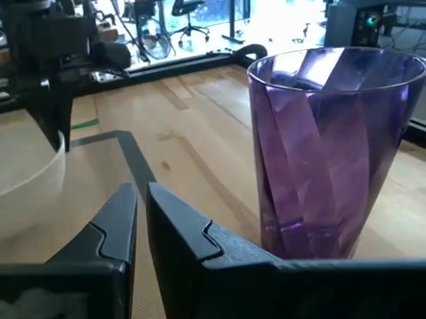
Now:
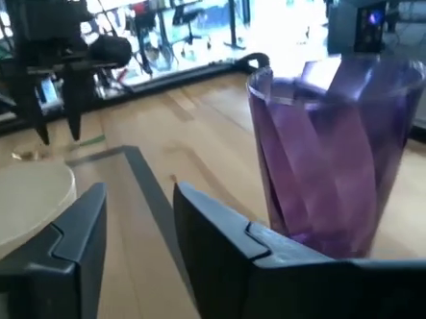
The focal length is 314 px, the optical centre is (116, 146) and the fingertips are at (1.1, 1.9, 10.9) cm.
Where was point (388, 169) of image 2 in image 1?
[382, 163]
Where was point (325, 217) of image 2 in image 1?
[316, 208]
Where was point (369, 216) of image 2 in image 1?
[360, 209]
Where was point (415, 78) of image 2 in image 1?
[416, 73]
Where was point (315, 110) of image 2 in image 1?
[316, 98]
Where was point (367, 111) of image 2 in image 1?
[367, 103]
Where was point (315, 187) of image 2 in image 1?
[310, 177]
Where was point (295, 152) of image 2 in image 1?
[292, 141]
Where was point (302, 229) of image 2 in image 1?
[292, 220]
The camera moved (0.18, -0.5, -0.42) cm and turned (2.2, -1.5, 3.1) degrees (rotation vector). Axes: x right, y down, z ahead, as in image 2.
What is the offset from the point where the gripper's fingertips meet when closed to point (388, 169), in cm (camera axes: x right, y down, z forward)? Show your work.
In image 1: (382, 163)
Lens distortion: small
With the camera's turn undone = (382, 163) rotated by (-2.2, 1.5, -3.1) degrees = (398, 161)
Shift in x = 398 - 388 = 10 px
Pixels from centre = 398 - 116 = 282 px
Depth = (focal length × move right - pixels from centre × move ahead) / shift = (314 × 0.18 - 282 × (-0.42)) / 10 = (56.52 - (-118.44)) / 10 = 174.96 / 10 = 17.5 cm
Right of the camera ≈ 15.4 cm
Down from the camera ≈ 1.3 cm
Offset = (right, down, depth) - fingertips = (15.4, 1.3, 17.5) - (1.1, 1.9, 10.9) = (14.3, -0.6, 6.6) cm
Would closing now pinch that exact spot? no
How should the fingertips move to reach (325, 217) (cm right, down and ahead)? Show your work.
In image 1: (316, 208)
Lens distortion: small
With the camera's turn undone = (316, 208) rotated by (-2.2, 1.5, -3.1) degrees = (333, 210)
Shift in x = 333 - 325 = 8 px, too small to triangulate
Estimated depth ≈ 19.2 cm
Right of the camera = (x - centre x) × depth / focal length = (325 - 116) × 19.2 / 314 = 12.8 cm
Down from the camera = (y - centre y) × depth / focal length = (217 - 146) × 19.2 / 314 = 4.3 cm
Offset = (right, down, depth) - fingertips = (12.8, 4.3, 19.2) - (1.1, 1.9, 10.9) = (11.7, 2.4, 8.3) cm
Would closing now pinch that exact spot? no
